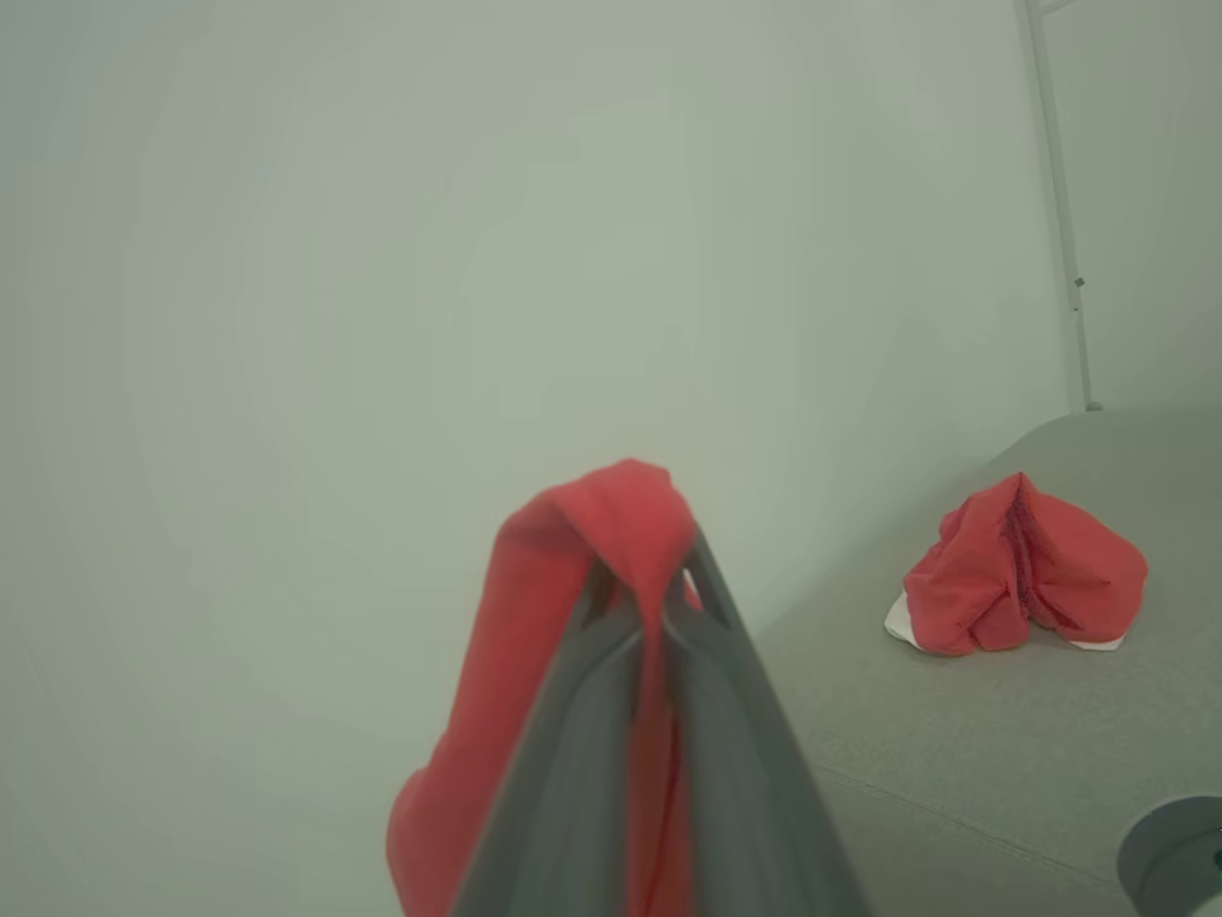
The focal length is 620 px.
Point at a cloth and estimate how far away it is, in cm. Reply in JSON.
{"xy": [1027, 562], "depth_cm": 51.2}
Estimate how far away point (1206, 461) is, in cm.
72.5
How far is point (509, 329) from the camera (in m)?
0.633
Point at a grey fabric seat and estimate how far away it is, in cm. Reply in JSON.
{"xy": [994, 755], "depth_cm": 43.3}
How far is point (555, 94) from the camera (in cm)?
65.1
